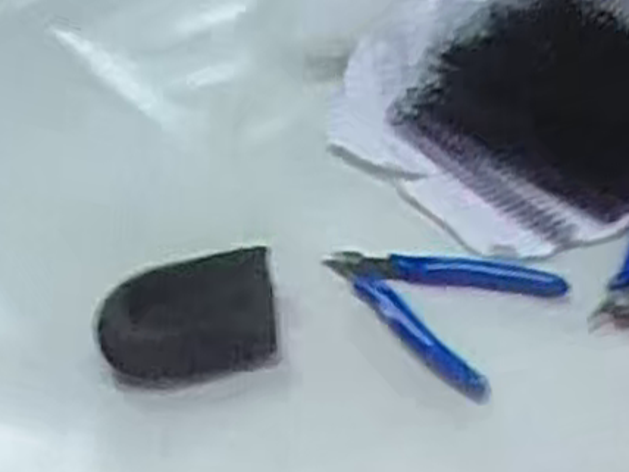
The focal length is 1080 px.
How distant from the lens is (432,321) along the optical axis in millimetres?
536

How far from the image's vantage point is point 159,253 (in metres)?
0.71

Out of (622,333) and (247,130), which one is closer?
(622,333)

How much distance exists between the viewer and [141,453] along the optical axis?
19.29 inches

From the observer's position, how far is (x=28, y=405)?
51.0cm

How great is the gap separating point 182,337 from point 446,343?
0.13m

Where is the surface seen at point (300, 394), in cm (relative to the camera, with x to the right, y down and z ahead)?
(-0.7, 7.5, 51.0)

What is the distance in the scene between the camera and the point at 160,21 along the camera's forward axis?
0.83 m

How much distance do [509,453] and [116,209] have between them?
1.085 feet

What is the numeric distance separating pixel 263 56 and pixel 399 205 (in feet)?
0.62

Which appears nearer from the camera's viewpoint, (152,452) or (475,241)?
(152,452)

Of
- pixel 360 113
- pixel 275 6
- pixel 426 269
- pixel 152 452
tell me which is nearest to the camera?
pixel 152 452

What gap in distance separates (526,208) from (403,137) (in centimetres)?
9.8

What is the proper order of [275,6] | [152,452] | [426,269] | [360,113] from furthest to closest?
[275,6] > [360,113] > [426,269] > [152,452]

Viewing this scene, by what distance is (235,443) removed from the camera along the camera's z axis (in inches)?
19.72

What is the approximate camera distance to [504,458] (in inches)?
18.88

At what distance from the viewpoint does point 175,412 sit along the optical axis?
1.670 ft

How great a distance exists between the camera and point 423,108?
68.1 cm

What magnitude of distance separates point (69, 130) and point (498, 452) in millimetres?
364

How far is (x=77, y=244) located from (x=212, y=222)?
0.09m

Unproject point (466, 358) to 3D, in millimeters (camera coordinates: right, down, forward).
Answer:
(73, 59, 515)

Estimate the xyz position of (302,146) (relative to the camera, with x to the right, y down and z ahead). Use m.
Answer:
(-0.008, -0.056, 0.674)

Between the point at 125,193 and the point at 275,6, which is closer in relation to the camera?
the point at 125,193
